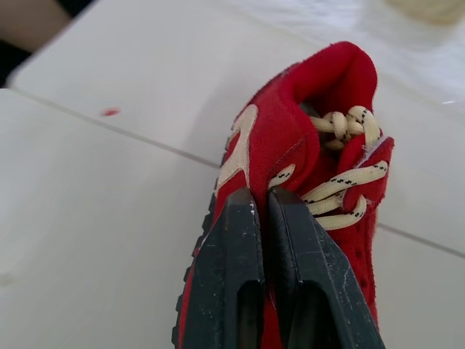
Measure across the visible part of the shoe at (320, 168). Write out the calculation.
Real span ≈ 6.3 cm
Opposite edges: (228, 140), (385, 188)
Span in the image = √((385 − 228)² + (188 − 140)²) = 164 px
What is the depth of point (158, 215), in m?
0.13
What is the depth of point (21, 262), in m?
0.12
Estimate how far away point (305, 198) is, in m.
0.10
